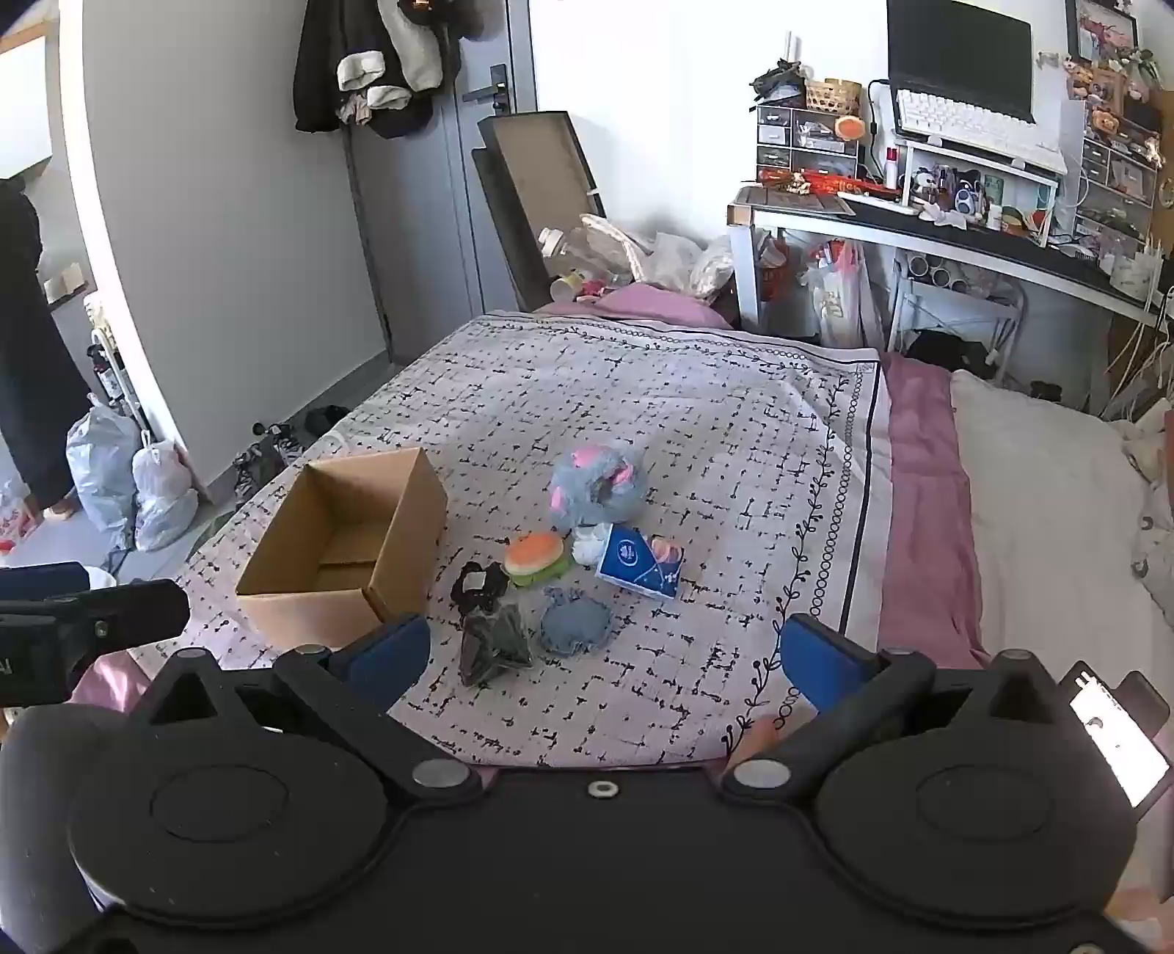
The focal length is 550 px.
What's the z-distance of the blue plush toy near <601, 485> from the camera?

50.2 cm

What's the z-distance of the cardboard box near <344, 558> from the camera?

54.2 cm

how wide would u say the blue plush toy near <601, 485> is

9.1 cm

